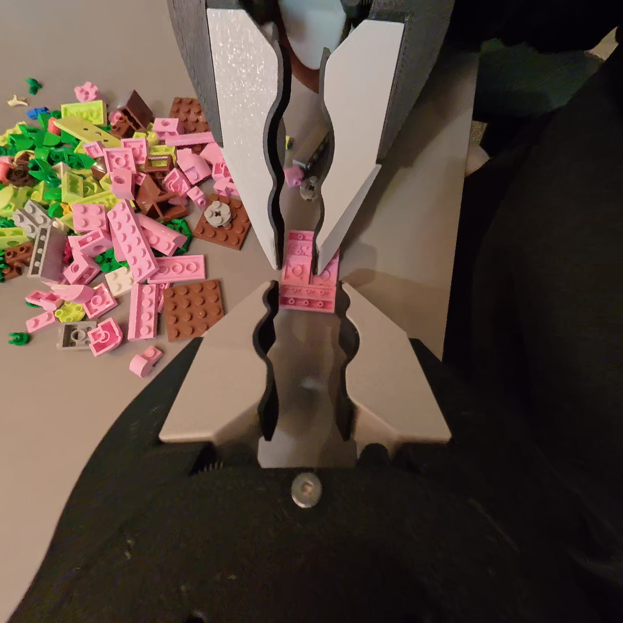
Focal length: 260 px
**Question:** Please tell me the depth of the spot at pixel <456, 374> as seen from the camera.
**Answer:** approx. 0.137 meters

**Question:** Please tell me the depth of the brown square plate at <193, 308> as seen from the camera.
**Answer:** approx. 0.153 meters

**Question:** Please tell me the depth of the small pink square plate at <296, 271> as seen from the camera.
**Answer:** approx. 0.154 meters

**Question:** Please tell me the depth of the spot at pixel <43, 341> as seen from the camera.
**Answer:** approx. 0.155 meters

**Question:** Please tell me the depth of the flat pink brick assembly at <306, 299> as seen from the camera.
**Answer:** approx. 0.149 meters

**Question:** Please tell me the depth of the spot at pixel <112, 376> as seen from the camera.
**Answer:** approx. 0.149 meters

